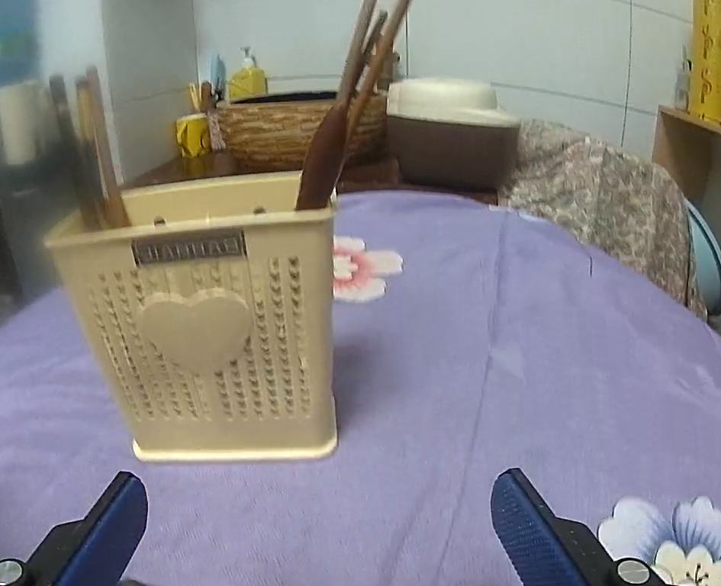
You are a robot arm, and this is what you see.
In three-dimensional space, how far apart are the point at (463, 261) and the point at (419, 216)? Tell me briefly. 12 cm or so.
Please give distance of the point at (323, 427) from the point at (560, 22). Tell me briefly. Around 119 cm.
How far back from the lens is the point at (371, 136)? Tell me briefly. Approximately 89 cm.
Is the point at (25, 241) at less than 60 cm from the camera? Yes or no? No
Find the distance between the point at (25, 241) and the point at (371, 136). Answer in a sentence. They're about 77 cm apart.
